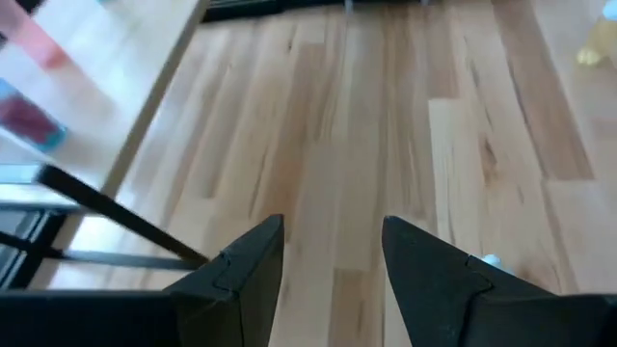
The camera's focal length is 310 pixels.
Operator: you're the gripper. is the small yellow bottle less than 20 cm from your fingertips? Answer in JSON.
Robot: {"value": false}
